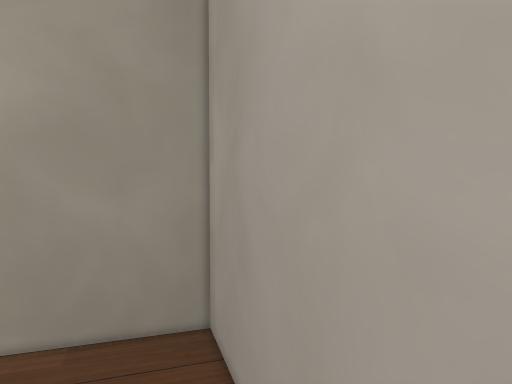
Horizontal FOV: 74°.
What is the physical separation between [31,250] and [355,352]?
1110 mm

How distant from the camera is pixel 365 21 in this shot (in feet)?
1.20

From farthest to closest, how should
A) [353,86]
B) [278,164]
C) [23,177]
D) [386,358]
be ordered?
[23,177] > [278,164] > [353,86] > [386,358]

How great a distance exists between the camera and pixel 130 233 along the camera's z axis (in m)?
1.20

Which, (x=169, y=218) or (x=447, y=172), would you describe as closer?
(x=447, y=172)

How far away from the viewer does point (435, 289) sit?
0.28 m

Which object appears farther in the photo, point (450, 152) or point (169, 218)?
point (169, 218)

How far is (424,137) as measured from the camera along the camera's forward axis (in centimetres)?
29.0

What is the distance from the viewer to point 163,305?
1.24 metres

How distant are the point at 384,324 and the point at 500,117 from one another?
0.22m

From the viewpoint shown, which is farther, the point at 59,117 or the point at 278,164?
the point at 59,117

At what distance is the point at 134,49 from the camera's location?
1190mm

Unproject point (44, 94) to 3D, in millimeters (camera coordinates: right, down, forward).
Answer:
(-689, -318, 1109)

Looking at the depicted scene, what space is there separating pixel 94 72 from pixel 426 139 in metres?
1.16

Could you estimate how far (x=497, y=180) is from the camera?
23.0cm

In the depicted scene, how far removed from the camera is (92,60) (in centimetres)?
115.0

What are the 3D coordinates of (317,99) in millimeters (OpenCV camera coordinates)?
(85, -128, 469)

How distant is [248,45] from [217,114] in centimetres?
37.2

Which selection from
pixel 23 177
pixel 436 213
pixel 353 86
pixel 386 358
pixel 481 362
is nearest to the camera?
pixel 481 362

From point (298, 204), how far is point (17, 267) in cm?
103.4

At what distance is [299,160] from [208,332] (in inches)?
37.83

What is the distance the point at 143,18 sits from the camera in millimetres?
1196

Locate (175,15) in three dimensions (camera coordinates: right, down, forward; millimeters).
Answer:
(-291, -637, 1229)
